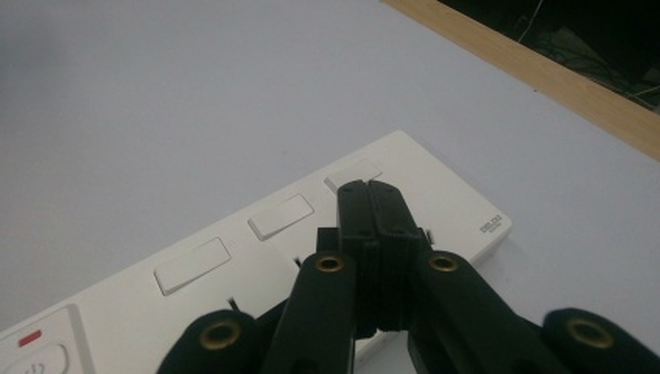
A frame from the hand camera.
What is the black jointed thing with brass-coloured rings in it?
A robotic gripper
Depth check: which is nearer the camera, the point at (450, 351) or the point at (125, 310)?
the point at (450, 351)
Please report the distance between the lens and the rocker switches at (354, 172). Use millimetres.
~186 mm
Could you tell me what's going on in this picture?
A black gripper with closed jaws is held over a white power strip that has a row of rectangular switches. The strip rests on a plain pale surface with a wood-coloured edge. Beyond that edge it is dark, with some thin wires showing.
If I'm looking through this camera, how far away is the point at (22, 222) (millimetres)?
~183 mm
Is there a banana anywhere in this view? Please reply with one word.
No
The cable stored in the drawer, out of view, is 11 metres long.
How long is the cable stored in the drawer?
The cable in the drawer is 11 metres long.
